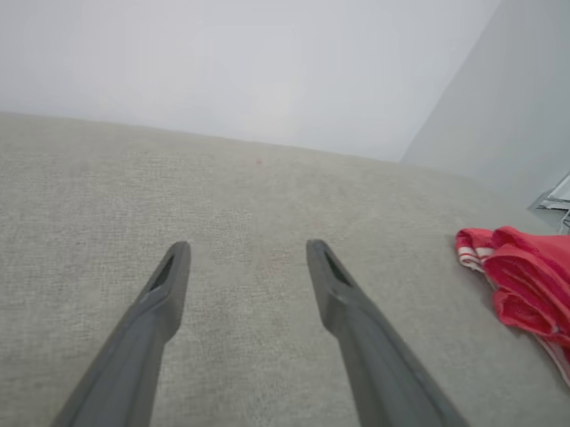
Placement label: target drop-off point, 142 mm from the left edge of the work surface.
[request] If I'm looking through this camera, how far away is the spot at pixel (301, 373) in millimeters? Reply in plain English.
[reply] The spot at pixel (301, 373) is at a depth of 169 mm.
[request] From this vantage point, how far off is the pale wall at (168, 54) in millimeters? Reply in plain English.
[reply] The camera sees the pale wall at (168, 54) at a depth of 440 mm.
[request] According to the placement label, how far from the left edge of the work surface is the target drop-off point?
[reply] The target drop-off point is 142 mm from the left edge of the work surface.
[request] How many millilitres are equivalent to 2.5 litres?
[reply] 2,500 millilitres
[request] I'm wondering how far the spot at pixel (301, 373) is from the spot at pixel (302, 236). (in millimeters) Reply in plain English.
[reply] The Euclidean distance from the spot at pixel (302, 236) to the spot at pixel (301, 373) measures 112 mm.
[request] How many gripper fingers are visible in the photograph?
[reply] Two gripper fingers
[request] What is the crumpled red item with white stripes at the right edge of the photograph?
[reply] A piece of fabric, possibly clothing
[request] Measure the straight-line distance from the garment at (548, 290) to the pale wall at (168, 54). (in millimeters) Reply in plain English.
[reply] Straight-line distance, the garment at (548, 290) to the pale wall at (168, 54): 540 mm.
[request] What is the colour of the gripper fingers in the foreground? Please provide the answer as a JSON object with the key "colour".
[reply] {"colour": "grey"}
